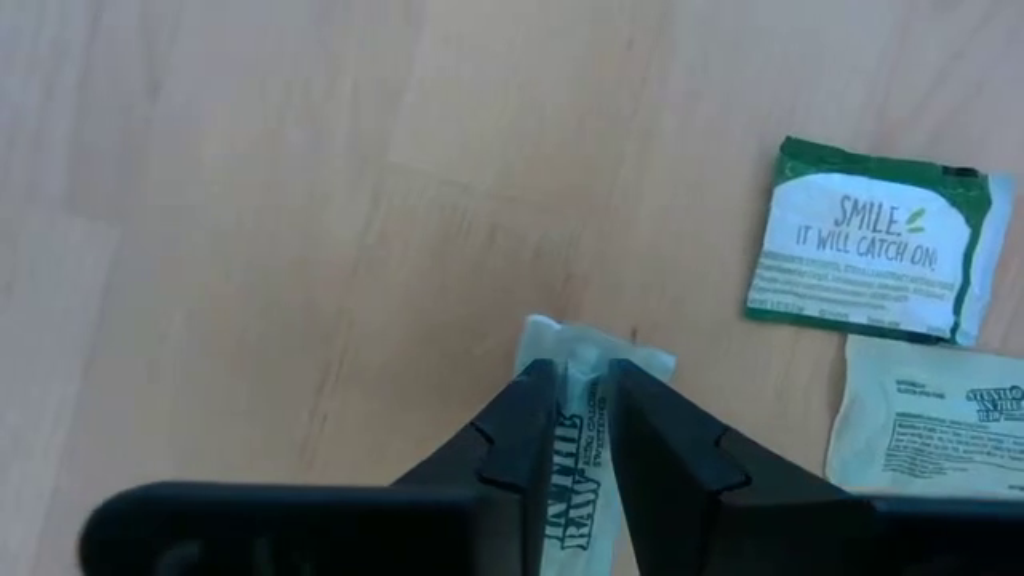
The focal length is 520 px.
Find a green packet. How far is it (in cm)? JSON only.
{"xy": [887, 224], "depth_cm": 10.5}
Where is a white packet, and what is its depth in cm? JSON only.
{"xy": [584, 506], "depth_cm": 10.5}
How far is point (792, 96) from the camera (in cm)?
10.4
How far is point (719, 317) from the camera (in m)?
0.11
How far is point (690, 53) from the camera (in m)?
0.10
